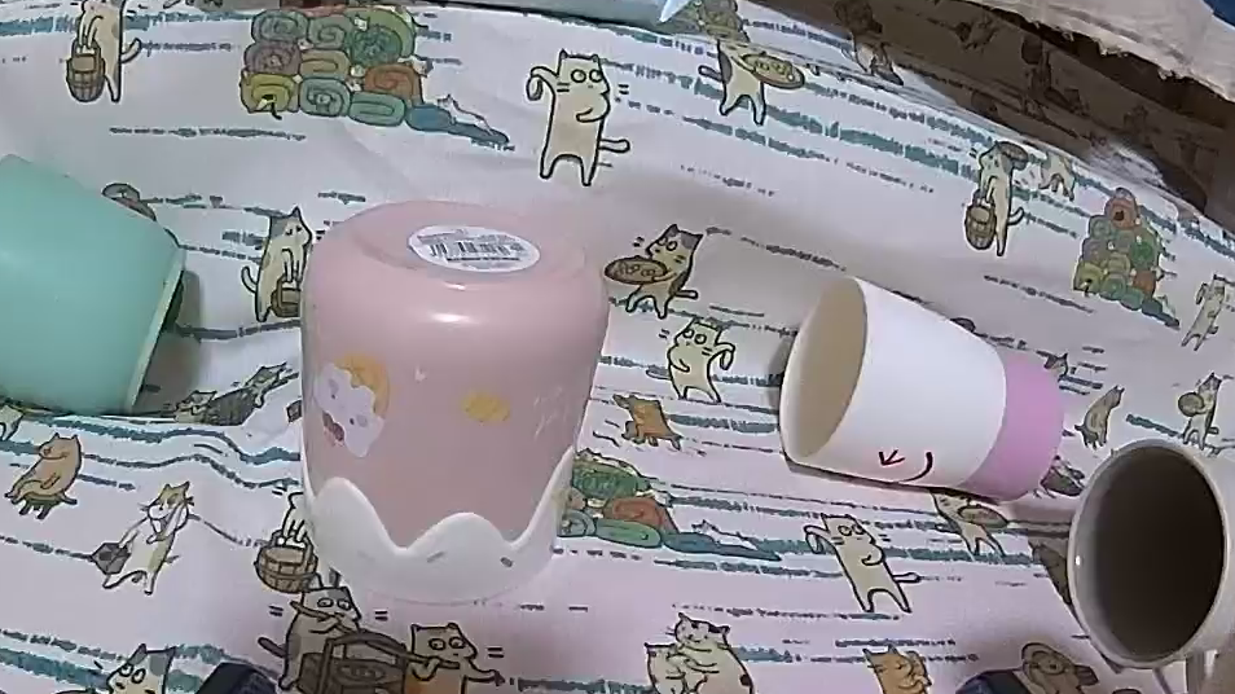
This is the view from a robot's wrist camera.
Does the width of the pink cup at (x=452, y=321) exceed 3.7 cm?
Yes

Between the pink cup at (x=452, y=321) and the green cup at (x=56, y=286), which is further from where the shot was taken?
Farther: the green cup

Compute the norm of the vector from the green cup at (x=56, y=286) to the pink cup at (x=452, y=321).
Straight line: 6.7 in.

